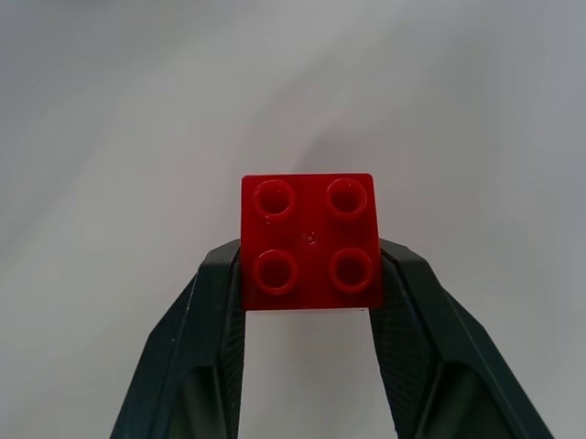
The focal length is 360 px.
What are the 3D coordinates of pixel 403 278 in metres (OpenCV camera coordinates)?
(0.023, 0.013, 0.072)

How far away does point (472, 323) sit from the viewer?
6.3 cm

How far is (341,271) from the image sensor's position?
0.260ft

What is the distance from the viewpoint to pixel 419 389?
6.2 centimetres

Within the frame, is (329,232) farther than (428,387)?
Yes

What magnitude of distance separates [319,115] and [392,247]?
0.090 meters

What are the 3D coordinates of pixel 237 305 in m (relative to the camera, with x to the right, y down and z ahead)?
(-0.010, 0.018, 0.072)

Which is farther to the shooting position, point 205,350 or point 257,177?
point 257,177

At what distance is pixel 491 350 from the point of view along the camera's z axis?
6.0 cm

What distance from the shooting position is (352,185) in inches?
3.22

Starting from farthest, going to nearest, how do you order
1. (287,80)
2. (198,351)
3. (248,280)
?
(287,80) > (248,280) > (198,351)

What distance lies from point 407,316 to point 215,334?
0.113ft

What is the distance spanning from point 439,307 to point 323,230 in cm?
2.9

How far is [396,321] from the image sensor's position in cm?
7.1

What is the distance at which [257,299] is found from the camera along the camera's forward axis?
3.11 inches

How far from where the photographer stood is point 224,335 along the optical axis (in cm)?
6.2

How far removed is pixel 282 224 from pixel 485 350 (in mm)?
46

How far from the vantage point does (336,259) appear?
78mm

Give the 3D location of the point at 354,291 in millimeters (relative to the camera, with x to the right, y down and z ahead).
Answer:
(14, 16, 77)

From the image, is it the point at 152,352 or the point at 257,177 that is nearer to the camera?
the point at 152,352

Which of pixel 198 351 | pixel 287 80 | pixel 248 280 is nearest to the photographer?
pixel 198 351
